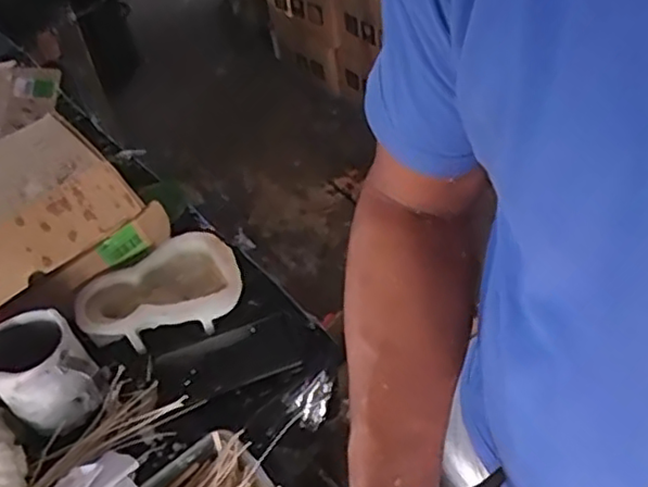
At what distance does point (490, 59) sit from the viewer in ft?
0.863

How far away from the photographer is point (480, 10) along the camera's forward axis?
0.257 meters

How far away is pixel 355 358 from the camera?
0.429 metres

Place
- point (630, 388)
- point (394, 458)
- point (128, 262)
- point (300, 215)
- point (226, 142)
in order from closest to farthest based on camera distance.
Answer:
1. point (630, 388)
2. point (394, 458)
3. point (128, 262)
4. point (300, 215)
5. point (226, 142)

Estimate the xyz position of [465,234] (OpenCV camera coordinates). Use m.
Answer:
(0.099, -0.006, 0.460)

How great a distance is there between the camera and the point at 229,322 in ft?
2.486

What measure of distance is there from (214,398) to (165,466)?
87mm

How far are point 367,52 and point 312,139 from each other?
0.324 meters

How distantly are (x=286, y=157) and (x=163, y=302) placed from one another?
139.2 centimetres

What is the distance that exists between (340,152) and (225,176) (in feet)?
1.269

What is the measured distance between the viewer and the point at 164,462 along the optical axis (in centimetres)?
65.2

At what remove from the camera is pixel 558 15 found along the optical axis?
22.6cm

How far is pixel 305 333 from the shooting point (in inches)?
29.18

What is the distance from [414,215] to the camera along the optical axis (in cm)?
44.7

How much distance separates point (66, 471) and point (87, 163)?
0.318 meters

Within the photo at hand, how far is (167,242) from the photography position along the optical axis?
788mm

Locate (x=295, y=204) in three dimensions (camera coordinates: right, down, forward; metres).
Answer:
(-0.081, -0.112, 1.920)

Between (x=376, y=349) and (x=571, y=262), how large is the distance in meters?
0.183

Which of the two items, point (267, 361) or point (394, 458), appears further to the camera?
point (267, 361)

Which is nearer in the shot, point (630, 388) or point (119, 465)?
point (630, 388)

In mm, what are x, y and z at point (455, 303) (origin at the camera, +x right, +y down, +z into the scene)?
(89, 41, 446)

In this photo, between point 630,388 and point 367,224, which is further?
point 367,224

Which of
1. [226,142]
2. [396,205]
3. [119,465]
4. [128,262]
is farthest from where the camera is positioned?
[226,142]
